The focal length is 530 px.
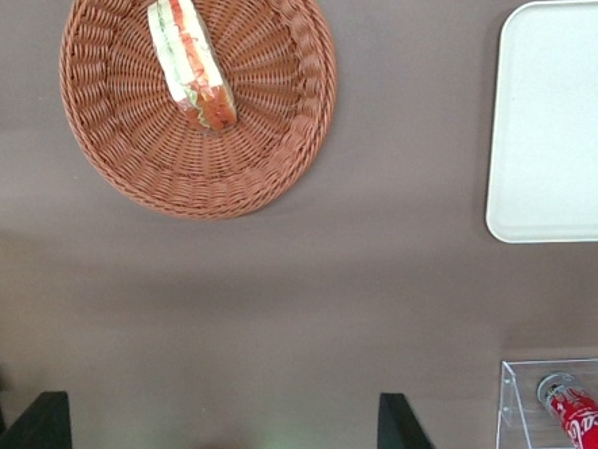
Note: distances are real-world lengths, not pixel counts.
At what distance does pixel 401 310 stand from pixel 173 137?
35.4 cm

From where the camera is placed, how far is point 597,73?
0.595 m

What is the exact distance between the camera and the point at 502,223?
2.103ft

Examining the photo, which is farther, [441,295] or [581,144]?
[441,295]

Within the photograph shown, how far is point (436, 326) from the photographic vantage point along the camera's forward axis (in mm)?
681

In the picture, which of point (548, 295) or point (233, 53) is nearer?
point (233, 53)

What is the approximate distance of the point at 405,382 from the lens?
0.703 meters

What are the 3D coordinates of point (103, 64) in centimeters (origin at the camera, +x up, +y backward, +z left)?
(18.1, -57.9, 22.0)

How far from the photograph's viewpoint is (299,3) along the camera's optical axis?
1.720 ft

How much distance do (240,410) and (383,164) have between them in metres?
0.386

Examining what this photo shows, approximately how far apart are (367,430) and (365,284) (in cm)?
21.7

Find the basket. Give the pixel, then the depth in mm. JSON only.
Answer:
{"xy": [102, 131], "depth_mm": 586}

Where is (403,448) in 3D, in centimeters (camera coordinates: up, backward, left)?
(-5.1, -11.9, -2.4)

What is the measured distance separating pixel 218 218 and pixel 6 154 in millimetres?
282

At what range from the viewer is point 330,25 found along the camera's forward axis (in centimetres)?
58.5

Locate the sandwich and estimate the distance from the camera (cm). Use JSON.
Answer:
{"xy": [190, 60], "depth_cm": 49.7}

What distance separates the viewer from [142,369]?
0.704 meters

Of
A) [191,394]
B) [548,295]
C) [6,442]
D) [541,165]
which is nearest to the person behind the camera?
[6,442]

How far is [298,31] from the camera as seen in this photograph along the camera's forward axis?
1.829ft
